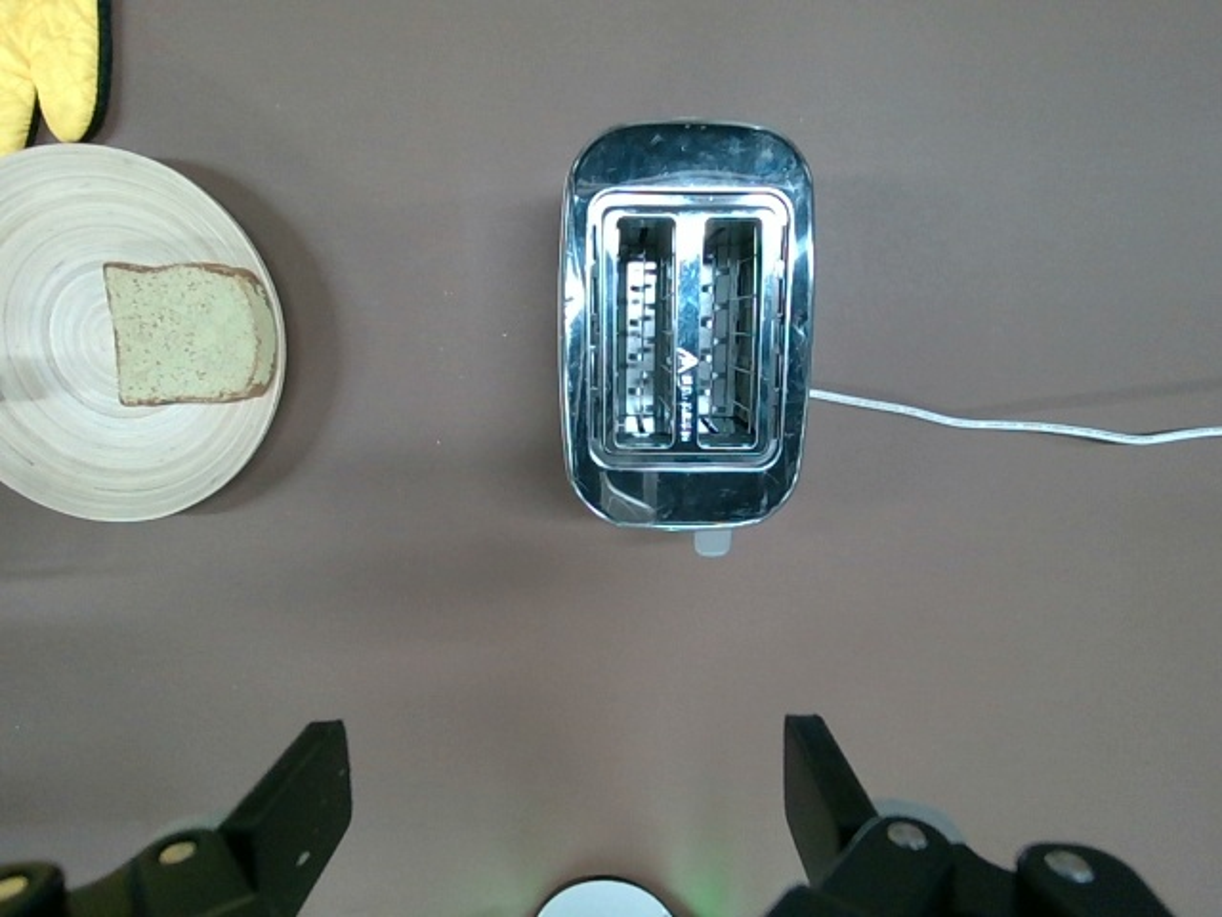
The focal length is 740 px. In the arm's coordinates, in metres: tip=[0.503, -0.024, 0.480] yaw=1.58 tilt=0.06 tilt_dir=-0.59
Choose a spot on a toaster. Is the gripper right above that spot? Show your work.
Toaster: pixel (688, 325)
Where the gripper would land: (609, 477)
Gap right in the picture ≈ 0.049 m
Gap up in the picture ≈ 0.093 m
Picture right, in the arm's axes = (cos(yaw), sin(yaw)) = (cos(1.58), sin(1.58)) = (-0.009, 1.000)
Picture up, in the arm's axes = (-sin(yaw), cos(yaw)) = (-1.000, -0.009)
Move = gap right × picture right + gap up × picture up = 0.049 × (-0.009, 1.000) + 0.093 × (-1.000, -0.009) = (-0.093, 0.048) m
New position = tip + move = (0.503, -0.024) + (-0.093, 0.048) = (0.410, 0.024) m
Distance to move = √((-0.093)² + 0.048²) = 0.105 m
Lined up (within 0.02 m)? 0.105 ≥ 0.02, so no
